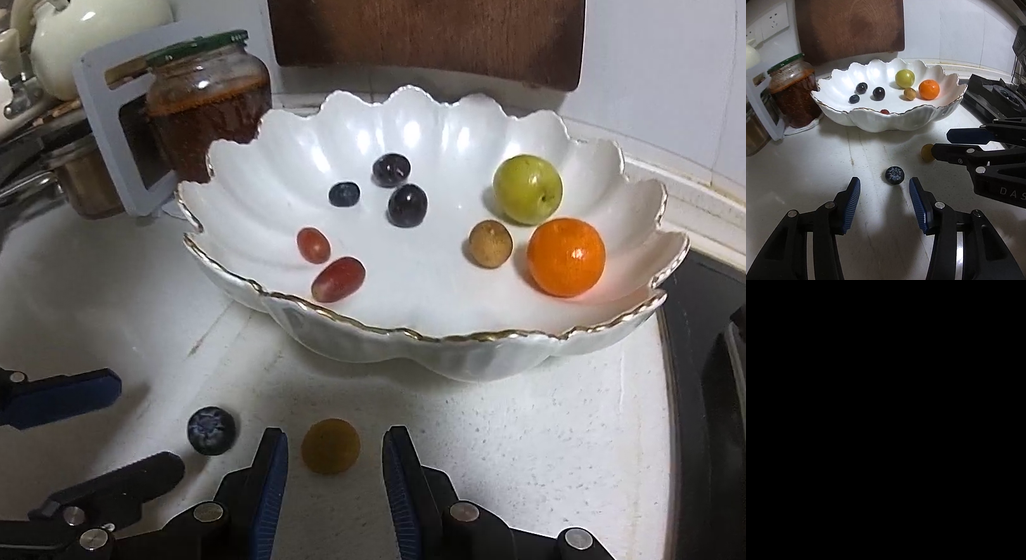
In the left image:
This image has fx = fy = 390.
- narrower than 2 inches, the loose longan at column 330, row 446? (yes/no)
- yes
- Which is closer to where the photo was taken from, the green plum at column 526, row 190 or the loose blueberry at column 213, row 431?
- From the camera's viewpoint, the closer of the green plum at column 526, row 190 and the loose blueberry at column 213, row 431 is the loose blueberry.
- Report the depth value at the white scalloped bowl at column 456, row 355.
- The distance between the camera and the white scalloped bowl at column 456, row 355 comes out to 4.4 inches.
